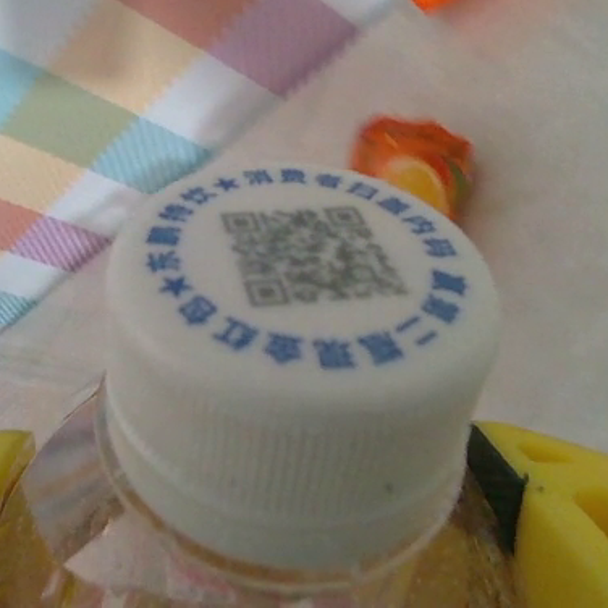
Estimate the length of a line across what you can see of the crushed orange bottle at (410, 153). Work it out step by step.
Actual size ≈ 6.4 cm
Edges: (361, 128), (469, 183)
Size in pixels = √((469 − 361)² + (183 − 128)²) = 121 px
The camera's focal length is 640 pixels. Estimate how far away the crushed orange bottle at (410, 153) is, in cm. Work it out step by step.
Depth = focal length × actual size / size in pixels = 640 × 6.4 / 121 = 33.9 cm
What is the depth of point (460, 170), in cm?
33.0
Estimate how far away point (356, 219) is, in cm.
7.6
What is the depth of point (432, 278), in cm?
6.7
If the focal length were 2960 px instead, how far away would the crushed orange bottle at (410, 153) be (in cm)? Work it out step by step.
Depth = focal length × actual size / size in pixels = 2960 × 6.4 / 121 = 156.6 cm
